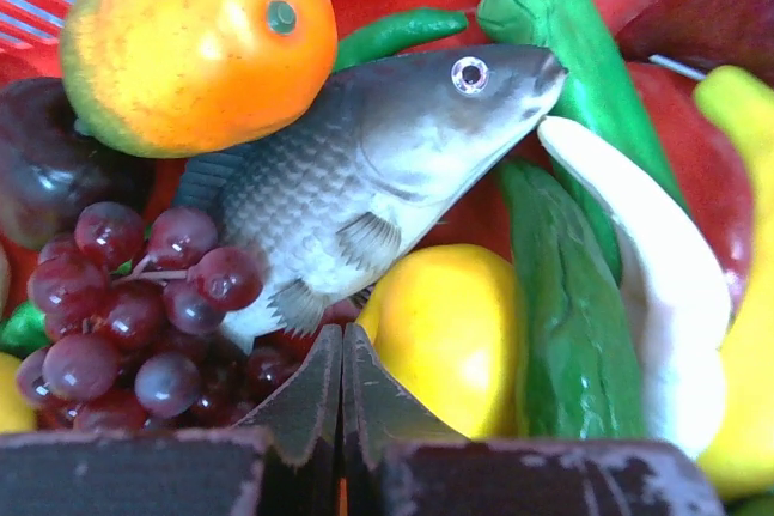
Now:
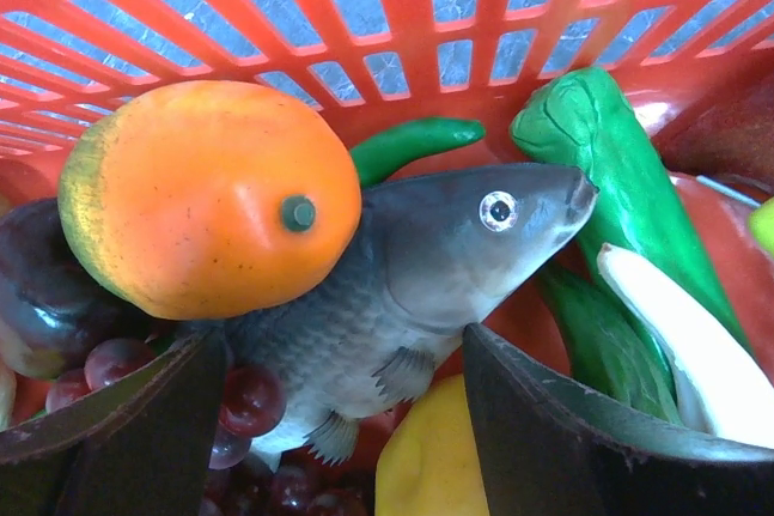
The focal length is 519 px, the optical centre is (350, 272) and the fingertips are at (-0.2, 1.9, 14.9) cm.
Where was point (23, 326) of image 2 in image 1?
[21, 187]
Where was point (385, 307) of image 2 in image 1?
[356, 165]
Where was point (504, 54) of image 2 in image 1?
out of view
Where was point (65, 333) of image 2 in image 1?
[59, 193]
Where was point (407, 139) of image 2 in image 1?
[388, 28]
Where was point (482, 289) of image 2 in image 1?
[448, 148]
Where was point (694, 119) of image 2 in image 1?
[648, 3]
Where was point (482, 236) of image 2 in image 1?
[452, 96]
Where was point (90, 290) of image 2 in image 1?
[84, 154]
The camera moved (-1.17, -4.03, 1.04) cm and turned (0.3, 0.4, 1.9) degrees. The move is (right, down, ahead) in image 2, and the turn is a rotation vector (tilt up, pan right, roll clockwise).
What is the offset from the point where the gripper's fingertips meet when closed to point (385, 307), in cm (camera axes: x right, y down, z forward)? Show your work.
Same point in image 1: (356, 165)
Lens distortion: small
Corrected for the turn = (356, 165) rotated by (-0.3, -0.4, -1.9) degrees = (349, 168)
Shift in y = 168 - 307 = -139 px
Pixels from centre = 168 - 272 = -104 px
Depth = (focal length * move down - pixels from centre * move ahead) / shift = (519 * (-4.03) - (-104) * 1.04) / (-139) = (-2091.57 - (-108.16)) / (-139) = -1983.41 / (-139) = 14.3 cm
Right of the camera = (x - centre x) * depth / focal length = (385 - 350) * 14.3 / 519 = 1.0 cm
Down from the camera = (y - centre y) * depth / focal length = (307 - 272) * 14.3 / 519 = 1.0 cm
From the fingertips = (right, down, depth) - fingertips = (1.0, 1.0, 14.3) - (-0.2, 1.9, 14.9) = (1.2, -0.9, -0.6) cm
Between the fingers? maybe
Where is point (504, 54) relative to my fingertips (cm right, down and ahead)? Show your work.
Same point in image 1: out of view, so can't triangulate
Depth ≈ 13.1 cm
Right of the camera = (x - centre x) * depth / focal length = (504 - 350) * 13.1 / 519 = 3.9 cm
Down from the camera = (y - centre y) * depth / focal length = (54 - 272) * 13.1 / 519 = -5.5 cm
From the fingertips = (right, down, depth) - fingertips = (3.9, -5.5, 13.1) - (-0.2, 1.9, 14.9) = (4.1, -7.4, -1.8) cm
Between the fingers? no
